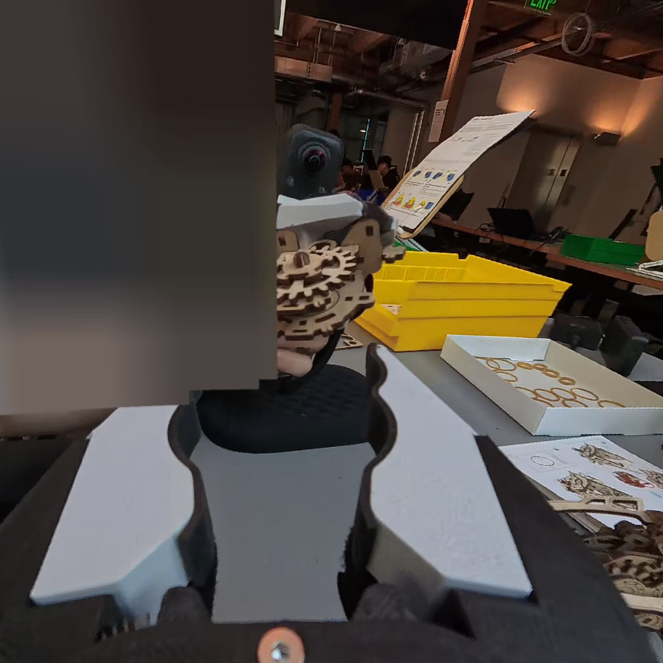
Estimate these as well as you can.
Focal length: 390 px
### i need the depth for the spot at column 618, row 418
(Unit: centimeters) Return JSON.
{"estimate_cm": 42}

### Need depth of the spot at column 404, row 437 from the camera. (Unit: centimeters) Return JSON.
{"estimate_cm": 9}

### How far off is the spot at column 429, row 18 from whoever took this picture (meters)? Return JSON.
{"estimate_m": 4.87}

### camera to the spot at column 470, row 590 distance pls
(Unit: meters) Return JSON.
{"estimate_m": 0.06}

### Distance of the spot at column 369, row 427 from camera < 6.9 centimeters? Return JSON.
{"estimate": false}

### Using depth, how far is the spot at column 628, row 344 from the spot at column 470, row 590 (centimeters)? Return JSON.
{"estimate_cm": 65}

